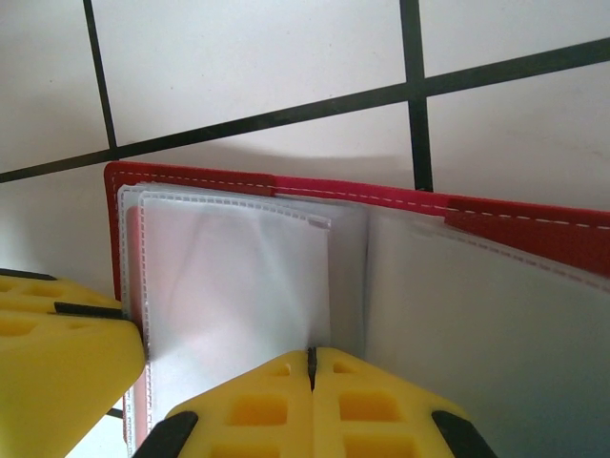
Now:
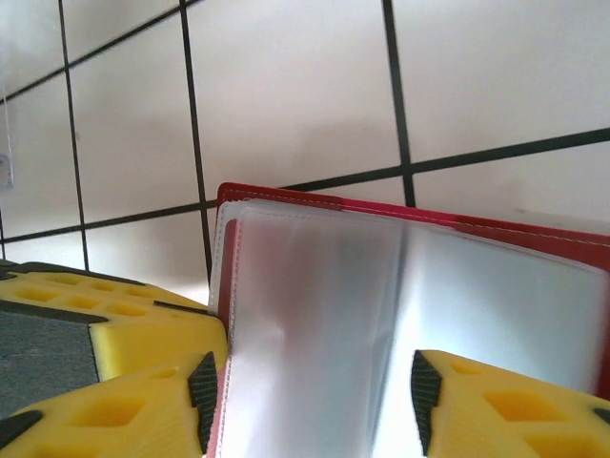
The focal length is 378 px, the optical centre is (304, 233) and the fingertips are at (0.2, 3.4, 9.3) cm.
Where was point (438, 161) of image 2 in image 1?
[470, 73]
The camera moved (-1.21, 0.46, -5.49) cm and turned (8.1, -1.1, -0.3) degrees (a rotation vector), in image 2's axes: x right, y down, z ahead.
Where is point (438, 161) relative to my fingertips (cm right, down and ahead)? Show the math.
Same point in image 1: (470, 73)
Lens distortion: small
Without the rotation = (470, 73) rotated by (-8.1, 1.1, 0.3) degrees = (471, 133)
Shift in x = 471 - 438 = 33 px
Pixels from centre = 471 - 304 = 167 px
Depth = (focal length · move right - pixels from centre · move ahead) / shift = (378 · (-1.21) - 167 · (-5.49)) / 33 = (-457.38 - (-916.83)) / 33 = 459.45 / 33 = 13.9 cm
Right of the camera = (x - centre x) · depth / focal length = (438 - 304) · 13.9 / 378 = 4.9 cm
Down from the camera = (y - centre y) · depth / focal length = (161 - 233) · 13.9 / 378 = -2.6 cm
Offset = (right, down, depth) - fingertips = (4.9, -2.6, 13.9) - (0.2, 3.4, 9.3) = (4.7, -6.0, 4.6) cm
Between the fingers? no
